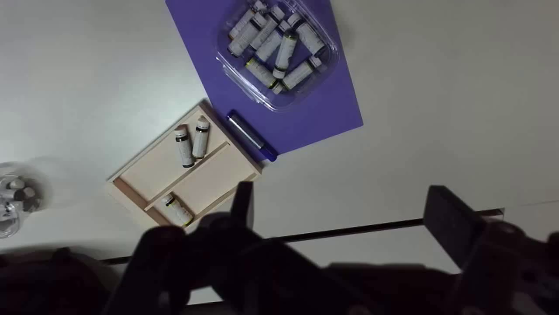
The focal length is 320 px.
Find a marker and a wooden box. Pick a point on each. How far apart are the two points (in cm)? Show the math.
Marker: pixel (237, 123), depth ~ 60.5 cm
Wooden box: pixel (154, 175), depth ~ 66.4 cm
Gap across the image ~ 20.8 cm
Depth gap = 66.4 - 60.5 = 5.9 cm
Straight-line distance = sqrt(gap across the image**2 + depth gap**2) = sqrt(20.8**2 + 5.9**2) = 21.6 cm
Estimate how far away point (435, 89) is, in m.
0.596
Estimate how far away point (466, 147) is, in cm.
64.3
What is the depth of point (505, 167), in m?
0.661
